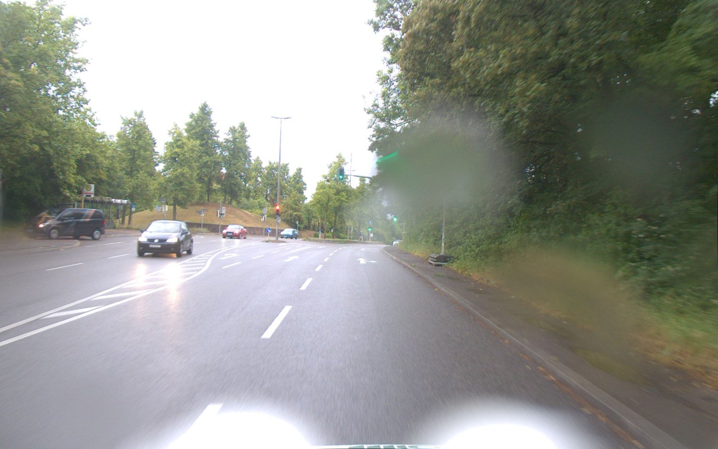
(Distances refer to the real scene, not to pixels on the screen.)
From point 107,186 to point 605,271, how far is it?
158 feet

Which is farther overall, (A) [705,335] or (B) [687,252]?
(B) [687,252]

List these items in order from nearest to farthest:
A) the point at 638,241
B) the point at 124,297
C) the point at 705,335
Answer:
1. the point at 705,335
2. the point at 638,241
3. the point at 124,297

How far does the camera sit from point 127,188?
66.5 m

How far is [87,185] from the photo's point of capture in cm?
4378

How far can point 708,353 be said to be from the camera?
5810 mm

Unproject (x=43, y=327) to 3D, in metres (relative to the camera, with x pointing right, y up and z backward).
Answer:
(-4.42, -1.40, -8.31)

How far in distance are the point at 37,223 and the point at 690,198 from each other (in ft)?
116

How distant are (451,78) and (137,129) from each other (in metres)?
64.4

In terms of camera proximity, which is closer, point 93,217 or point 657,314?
point 657,314

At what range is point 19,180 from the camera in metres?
37.5

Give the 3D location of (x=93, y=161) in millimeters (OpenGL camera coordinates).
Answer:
(-19680, 4088, -43724)

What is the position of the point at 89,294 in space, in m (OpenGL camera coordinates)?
(-5.42, -1.38, -11.90)

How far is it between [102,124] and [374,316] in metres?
41.6

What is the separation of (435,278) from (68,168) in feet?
105

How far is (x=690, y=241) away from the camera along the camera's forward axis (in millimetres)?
9321

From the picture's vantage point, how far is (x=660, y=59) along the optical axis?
835cm

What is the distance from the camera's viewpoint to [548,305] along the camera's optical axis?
10.3 metres

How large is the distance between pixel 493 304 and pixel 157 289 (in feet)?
23.7

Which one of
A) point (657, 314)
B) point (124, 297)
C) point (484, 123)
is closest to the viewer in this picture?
point (657, 314)

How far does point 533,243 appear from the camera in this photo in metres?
15.2

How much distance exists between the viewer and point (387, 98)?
20813 mm

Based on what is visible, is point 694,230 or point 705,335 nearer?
point 705,335
